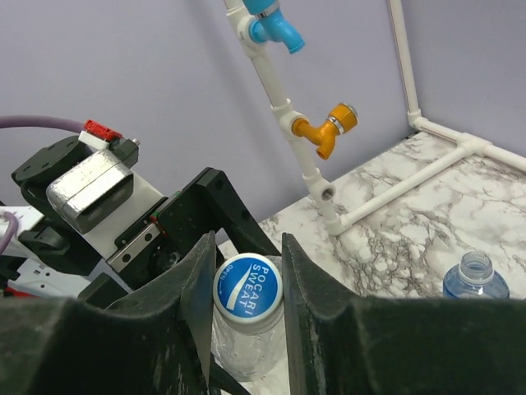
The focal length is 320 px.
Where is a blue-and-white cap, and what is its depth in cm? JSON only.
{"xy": [247, 281], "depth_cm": 12.2}
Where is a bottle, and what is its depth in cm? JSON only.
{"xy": [473, 279], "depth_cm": 32.7}
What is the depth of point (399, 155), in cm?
80.8
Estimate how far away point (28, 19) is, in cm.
52.9
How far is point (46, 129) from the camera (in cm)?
61.8
